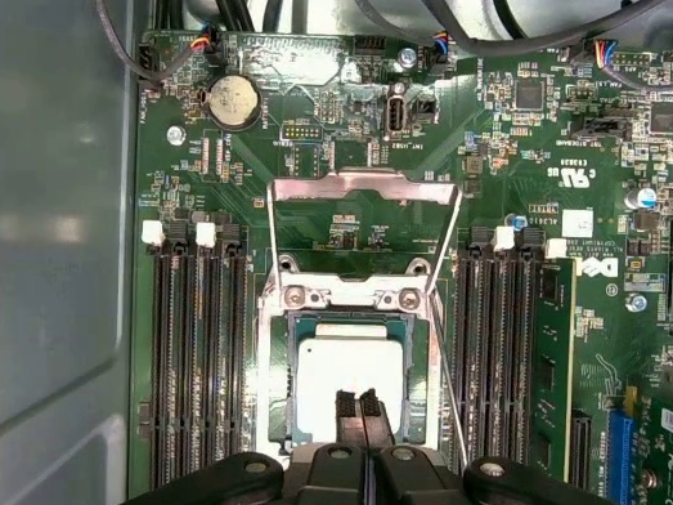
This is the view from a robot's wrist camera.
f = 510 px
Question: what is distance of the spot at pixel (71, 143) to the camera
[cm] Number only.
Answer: 16.1

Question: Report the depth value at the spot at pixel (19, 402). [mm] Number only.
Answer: 138

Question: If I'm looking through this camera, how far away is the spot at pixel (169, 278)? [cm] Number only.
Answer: 20.9

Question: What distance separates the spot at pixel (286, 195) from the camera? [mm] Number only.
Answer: 208

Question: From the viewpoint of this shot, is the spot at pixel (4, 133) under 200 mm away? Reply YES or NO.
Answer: YES

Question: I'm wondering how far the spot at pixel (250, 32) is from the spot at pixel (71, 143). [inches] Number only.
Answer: 3.5

